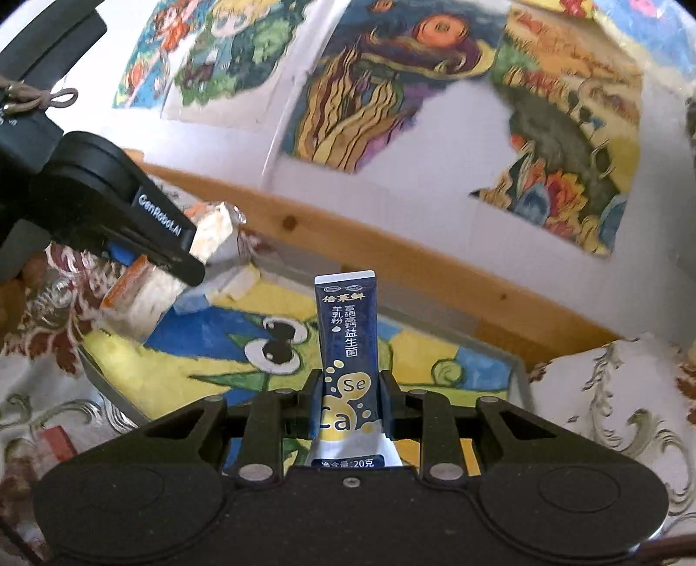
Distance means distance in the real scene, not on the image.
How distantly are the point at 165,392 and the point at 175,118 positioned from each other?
21.86 inches

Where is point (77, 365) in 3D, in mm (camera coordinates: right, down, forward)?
(-237, 56, 202)

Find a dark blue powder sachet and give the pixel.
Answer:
(348, 330)

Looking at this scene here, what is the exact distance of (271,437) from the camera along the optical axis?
0.226 feet

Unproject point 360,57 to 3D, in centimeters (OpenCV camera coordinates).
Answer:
(1.4, -37.3, 40.0)

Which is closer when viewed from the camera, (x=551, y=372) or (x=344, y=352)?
(x=344, y=352)

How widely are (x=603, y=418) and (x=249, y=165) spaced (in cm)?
57.7

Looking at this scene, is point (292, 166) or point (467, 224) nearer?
point (467, 224)

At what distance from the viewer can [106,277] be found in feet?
0.817

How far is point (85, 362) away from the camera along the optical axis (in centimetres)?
17.9

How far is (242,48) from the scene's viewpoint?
436 millimetres

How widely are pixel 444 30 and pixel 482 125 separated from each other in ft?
0.577

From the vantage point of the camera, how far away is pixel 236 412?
85 millimetres

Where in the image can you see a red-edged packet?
[57,439]

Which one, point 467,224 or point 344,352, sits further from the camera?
point 467,224

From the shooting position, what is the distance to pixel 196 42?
0.453 m

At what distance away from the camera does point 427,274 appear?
38.3cm

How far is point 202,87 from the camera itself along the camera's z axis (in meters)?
0.470

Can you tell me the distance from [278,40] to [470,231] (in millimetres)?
460
